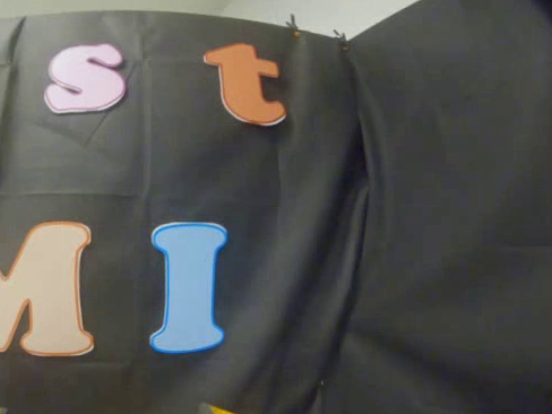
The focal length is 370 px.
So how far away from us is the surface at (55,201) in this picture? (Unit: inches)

About 24.6 inches.

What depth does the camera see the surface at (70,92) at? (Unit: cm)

About 69.8 centimeters.

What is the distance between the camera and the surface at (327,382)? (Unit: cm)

About 85.7 centimeters.

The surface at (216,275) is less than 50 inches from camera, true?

Yes.

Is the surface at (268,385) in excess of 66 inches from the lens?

No.

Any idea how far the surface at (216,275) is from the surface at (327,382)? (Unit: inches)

About 18.1 inches.

